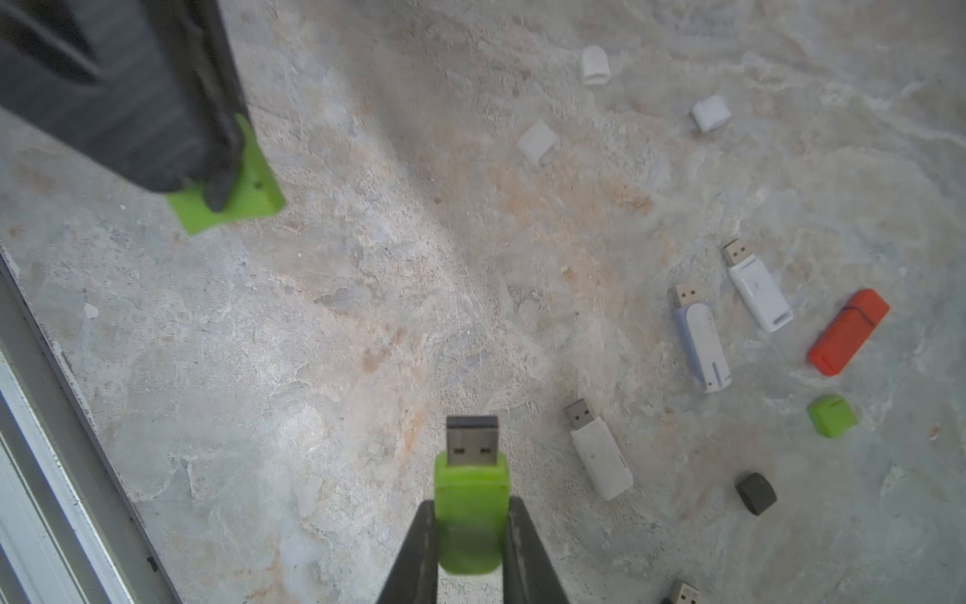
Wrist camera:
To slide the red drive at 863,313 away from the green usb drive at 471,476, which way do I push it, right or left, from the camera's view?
Right
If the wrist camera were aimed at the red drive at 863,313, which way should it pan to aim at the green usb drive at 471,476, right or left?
Left
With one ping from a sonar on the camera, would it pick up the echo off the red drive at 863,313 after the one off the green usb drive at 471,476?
Yes
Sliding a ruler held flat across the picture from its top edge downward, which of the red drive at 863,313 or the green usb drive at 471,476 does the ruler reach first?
The red drive
